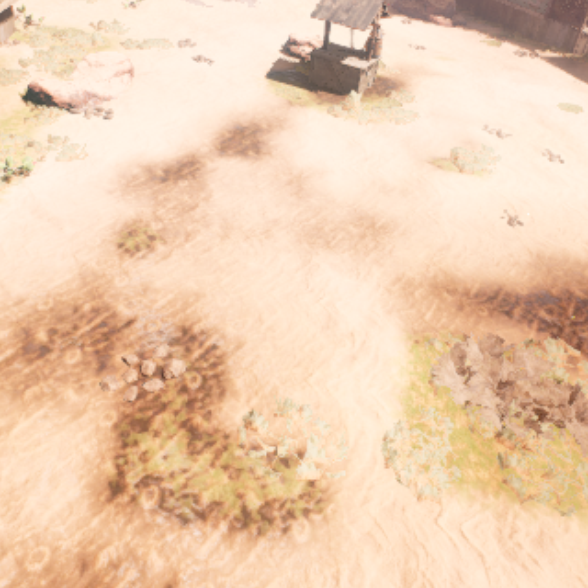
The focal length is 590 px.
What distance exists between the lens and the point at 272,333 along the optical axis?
7.59 m

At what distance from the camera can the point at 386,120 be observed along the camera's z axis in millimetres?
13440

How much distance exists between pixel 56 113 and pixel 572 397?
10.4 metres

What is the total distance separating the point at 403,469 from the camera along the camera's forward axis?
6.32 metres

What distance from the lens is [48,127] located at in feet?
36.2

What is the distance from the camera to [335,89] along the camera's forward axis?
1459 cm

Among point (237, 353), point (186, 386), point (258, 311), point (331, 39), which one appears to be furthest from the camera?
point (331, 39)

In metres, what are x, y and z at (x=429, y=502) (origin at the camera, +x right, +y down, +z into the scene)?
(1.30, 1.95, 6.13)

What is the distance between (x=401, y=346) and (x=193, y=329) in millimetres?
2611

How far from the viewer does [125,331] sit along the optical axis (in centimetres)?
729

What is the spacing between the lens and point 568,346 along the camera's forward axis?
7846 mm

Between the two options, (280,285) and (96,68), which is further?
(96,68)

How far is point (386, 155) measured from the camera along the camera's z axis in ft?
39.2

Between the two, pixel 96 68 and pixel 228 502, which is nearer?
pixel 228 502

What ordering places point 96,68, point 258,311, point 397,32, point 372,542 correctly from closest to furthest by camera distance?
point 372,542 < point 258,311 < point 96,68 < point 397,32

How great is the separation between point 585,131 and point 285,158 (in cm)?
822

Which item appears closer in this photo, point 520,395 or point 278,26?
point 520,395

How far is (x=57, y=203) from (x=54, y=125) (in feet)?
9.55

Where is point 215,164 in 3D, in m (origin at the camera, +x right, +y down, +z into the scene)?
(-1.47, -2.47, 10.79)

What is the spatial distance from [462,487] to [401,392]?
1220 mm

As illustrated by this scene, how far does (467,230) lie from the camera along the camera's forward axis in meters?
9.93

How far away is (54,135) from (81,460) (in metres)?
7.14

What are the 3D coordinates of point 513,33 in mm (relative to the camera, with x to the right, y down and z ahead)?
(8994, -10644, 22617)
